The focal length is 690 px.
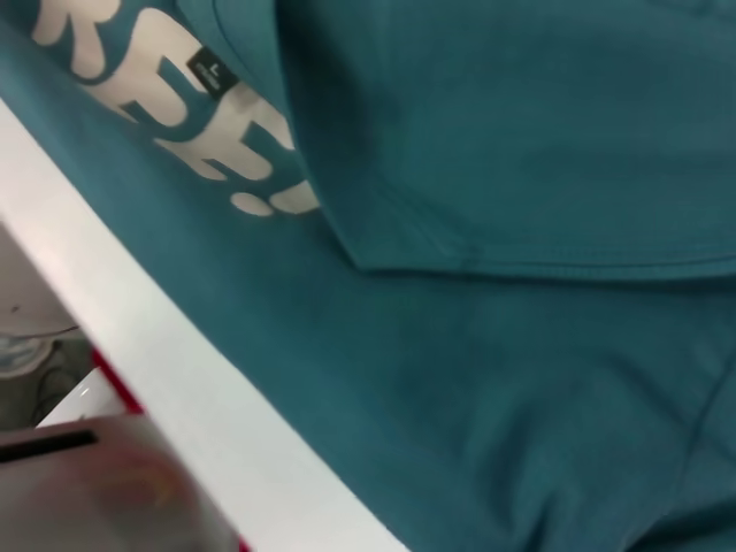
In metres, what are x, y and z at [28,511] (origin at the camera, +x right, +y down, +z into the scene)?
(-0.265, 0.178, 0.537)

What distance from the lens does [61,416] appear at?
0.818m

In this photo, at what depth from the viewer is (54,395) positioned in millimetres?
1156

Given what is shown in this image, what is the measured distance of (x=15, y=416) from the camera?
117.0cm

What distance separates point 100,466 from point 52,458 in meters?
0.045

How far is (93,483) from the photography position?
23.66 inches

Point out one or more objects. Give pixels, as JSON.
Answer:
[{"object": "red strip", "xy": [120, 388]}, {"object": "shirt", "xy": [516, 174]}]

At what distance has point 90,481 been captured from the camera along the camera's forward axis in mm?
601

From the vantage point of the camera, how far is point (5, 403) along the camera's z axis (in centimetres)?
117.8

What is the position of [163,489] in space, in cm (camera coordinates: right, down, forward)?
(-19.6, 19.6, 65.1)

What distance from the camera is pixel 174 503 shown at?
25.61 inches

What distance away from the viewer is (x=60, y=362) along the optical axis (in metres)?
1.156
